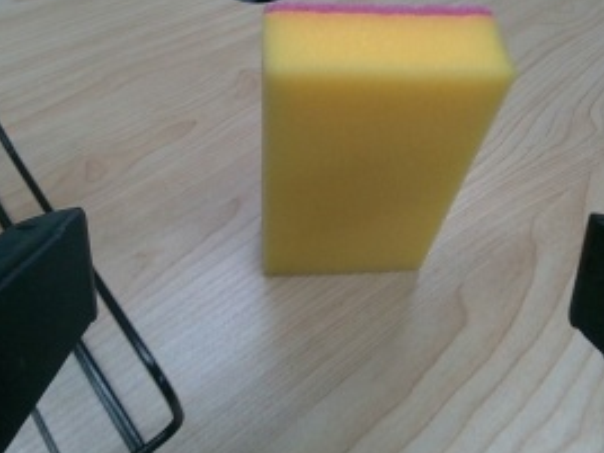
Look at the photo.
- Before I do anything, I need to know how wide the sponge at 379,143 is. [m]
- 0.066 metres
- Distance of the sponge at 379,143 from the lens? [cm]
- 14.9 centimetres
